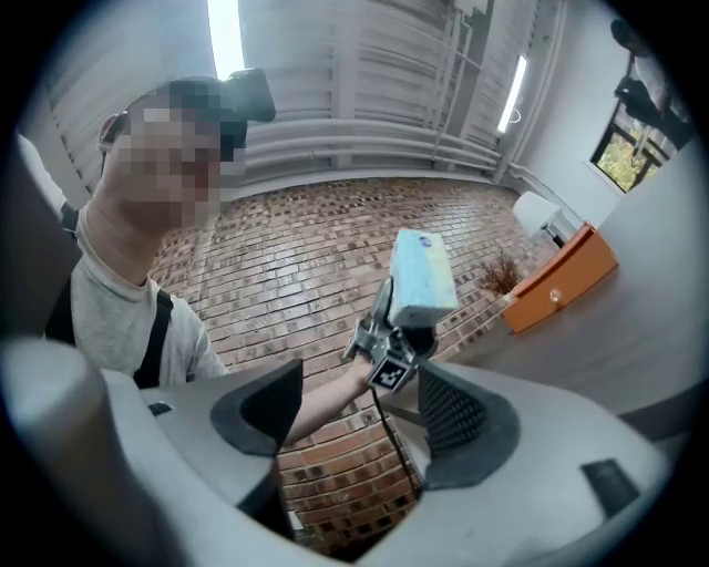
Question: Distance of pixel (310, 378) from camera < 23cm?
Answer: no

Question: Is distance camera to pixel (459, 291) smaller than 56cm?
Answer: no

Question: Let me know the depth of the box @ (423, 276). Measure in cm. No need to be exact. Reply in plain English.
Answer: The depth is 22cm.

